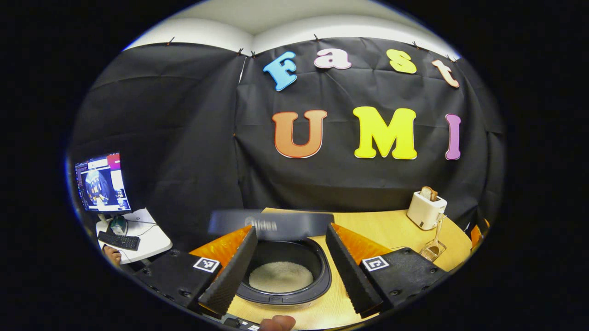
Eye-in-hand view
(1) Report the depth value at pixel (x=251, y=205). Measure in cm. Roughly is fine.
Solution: Its depth is about 102 cm.
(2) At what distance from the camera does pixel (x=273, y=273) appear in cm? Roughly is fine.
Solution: About 28 cm from the camera.
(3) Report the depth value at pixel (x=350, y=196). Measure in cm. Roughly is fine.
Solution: It's 72 cm away.
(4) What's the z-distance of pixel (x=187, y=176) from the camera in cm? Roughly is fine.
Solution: Somewhere near 69 cm.
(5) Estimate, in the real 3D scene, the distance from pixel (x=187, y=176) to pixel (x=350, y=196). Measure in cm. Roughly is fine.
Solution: The distance is about 93 cm.
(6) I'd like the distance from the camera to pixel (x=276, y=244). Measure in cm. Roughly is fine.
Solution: I'd estimate 31 cm.
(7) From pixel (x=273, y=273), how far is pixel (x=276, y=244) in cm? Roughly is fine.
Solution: Around 10 cm, point to point.
